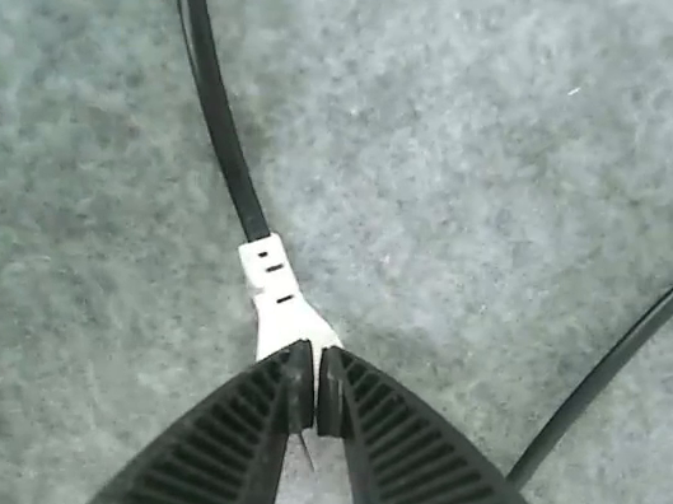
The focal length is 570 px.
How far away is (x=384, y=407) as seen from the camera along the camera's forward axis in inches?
4.23

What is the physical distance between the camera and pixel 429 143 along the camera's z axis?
0.131 metres

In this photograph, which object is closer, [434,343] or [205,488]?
[205,488]

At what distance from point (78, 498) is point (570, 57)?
153 millimetres

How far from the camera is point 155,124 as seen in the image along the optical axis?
0.126 m

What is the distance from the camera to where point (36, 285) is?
5.07 inches

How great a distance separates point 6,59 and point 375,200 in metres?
0.082

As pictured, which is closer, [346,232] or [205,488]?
[205,488]

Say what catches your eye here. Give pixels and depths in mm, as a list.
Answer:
- white plug (270, 283): 131 mm

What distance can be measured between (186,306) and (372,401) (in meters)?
0.049

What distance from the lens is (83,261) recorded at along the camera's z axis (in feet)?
0.422

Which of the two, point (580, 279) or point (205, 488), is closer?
point (205, 488)

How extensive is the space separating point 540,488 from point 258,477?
8.8 centimetres

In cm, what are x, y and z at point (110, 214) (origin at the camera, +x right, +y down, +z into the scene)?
(-4.9, -0.8, 12.8)

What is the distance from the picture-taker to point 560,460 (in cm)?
14.6

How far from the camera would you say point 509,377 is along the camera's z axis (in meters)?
0.141

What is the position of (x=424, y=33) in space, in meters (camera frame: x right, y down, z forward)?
(0.019, -0.048, 0.127)

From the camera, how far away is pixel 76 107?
12.4 centimetres
